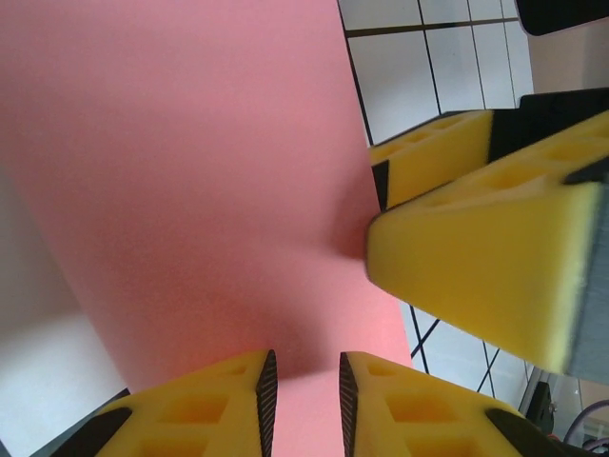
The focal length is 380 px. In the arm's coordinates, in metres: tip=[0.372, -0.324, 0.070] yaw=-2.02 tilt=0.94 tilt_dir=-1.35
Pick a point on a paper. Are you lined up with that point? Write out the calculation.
Paper: at (189, 189)
Spot straight below the gripper: (284, 361)
Offset right in the image: about -0.025 m
Offset up in the image: about 0.043 m
Image right, in the arm's axes = (cos(yaw), sin(yaw)) = (cos(-2.02), sin(-2.02)) = (-0.434, -0.901)
Image up, in the arm's axes = (-sin(yaw), cos(yaw)) = (0.901, -0.434)
Move = offset right * image right + offset up * image up = -0.025 * (-0.434, -0.901) + 0.043 * (0.901, -0.434) = (0.050, 0.004) m
Target = tip + move = (0.372, -0.324) + (0.050, 0.004) = (0.422, -0.320) m
Length of the move = sqrt(0.050^2 + 0.004^2) = 0.050 m
Lined up (within 0.02 m)? 0.050 >= 0.02, so no
